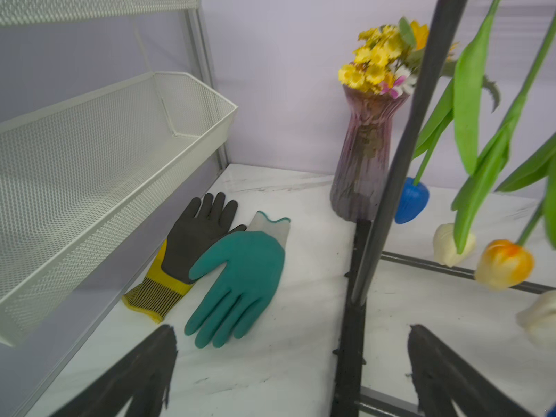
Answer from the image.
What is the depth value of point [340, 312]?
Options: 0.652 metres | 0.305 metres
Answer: 0.305 metres
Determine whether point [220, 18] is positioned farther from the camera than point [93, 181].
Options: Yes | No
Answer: Yes
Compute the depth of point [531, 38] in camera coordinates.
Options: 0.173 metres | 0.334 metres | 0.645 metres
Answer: 0.334 metres
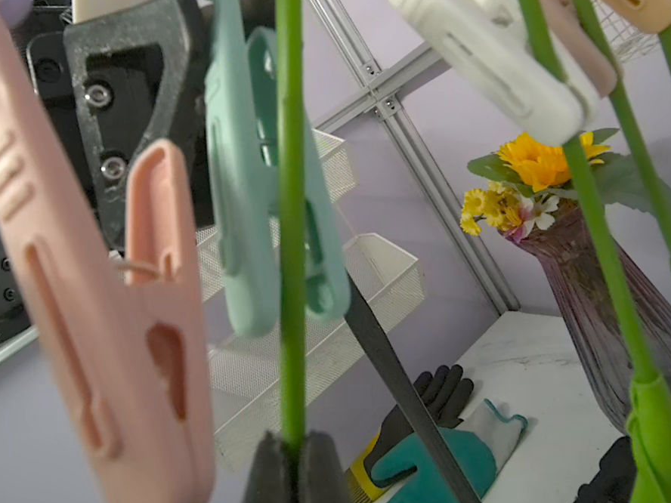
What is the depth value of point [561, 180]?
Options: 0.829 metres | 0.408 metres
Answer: 0.408 metres
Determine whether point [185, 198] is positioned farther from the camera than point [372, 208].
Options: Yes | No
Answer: No
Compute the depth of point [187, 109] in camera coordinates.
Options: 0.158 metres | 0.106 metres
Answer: 0.106 metres
